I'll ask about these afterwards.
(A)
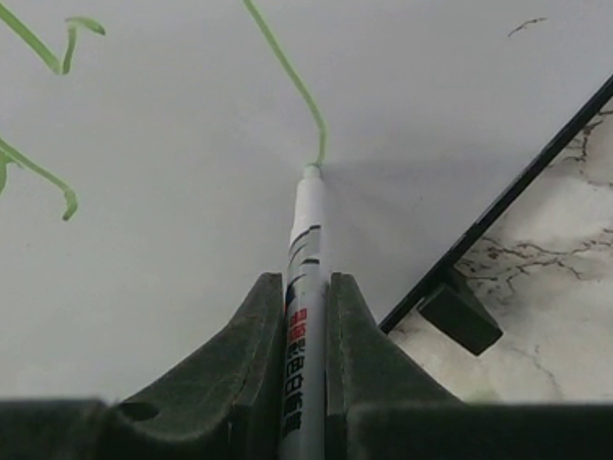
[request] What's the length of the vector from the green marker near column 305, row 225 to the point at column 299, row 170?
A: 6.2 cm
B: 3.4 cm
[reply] B
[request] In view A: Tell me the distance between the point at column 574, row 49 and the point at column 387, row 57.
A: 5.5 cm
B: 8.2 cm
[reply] A
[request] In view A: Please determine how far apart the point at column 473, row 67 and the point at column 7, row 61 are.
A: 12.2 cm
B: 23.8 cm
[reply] A
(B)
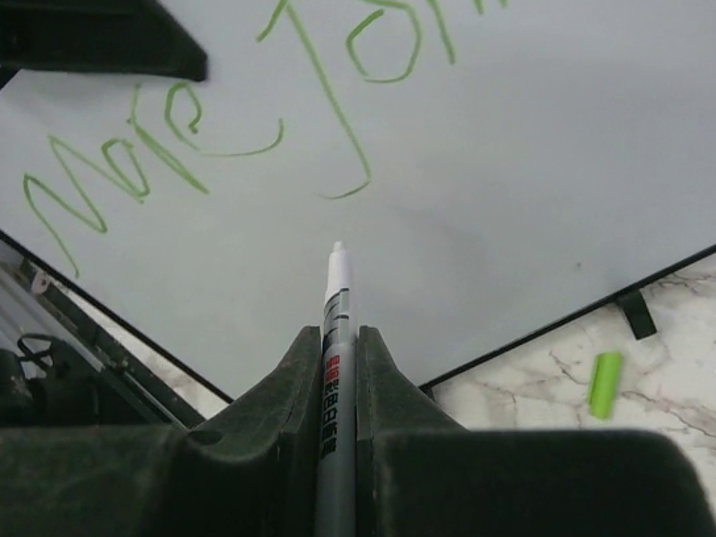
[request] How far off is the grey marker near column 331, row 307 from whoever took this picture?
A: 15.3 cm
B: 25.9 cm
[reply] A
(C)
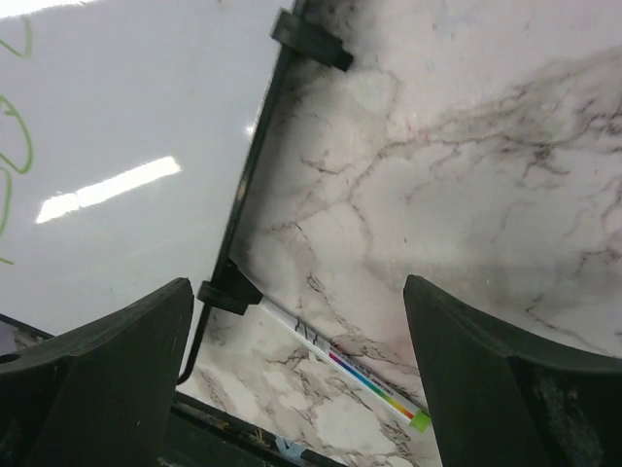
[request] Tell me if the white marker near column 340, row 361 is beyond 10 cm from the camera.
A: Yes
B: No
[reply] A
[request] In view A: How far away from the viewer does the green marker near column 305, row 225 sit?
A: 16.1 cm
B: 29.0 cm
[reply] A
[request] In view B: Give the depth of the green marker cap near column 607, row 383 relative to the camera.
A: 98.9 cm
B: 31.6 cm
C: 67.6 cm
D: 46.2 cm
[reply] B
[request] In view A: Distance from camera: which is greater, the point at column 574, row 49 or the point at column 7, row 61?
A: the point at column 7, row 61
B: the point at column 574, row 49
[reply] B
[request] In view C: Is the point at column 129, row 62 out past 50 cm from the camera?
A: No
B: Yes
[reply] A
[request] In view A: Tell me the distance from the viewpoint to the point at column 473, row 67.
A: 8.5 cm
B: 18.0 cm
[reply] B
